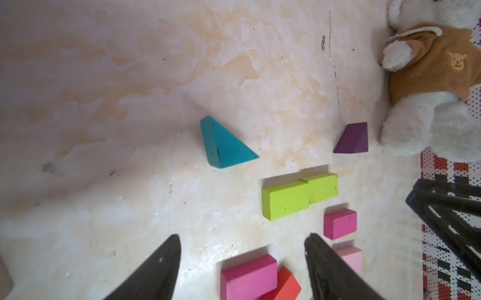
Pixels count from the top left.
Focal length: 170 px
<question>Which side of the fingers is the teal wedge near (224, 145) on, and how far over?</question>
<answer>Left 15 millimetres.</answer>
<question>Which way is the purple wedge near (353, 139) from the fingertips, left or right, and how far?</question>
<answer>Right 160 millimetres.</answer>
<question>How far must the jaws travel forward to reach the level of the teal wedge near (224, 145)?</question>
<answer>About 61 millimetres.</answer>
<question>Vertically, in the gripper's view, how far is the teal wedge near (224, 145) from the jaws' center line?</question>
<answer>Up 28 millimetres.</answer>
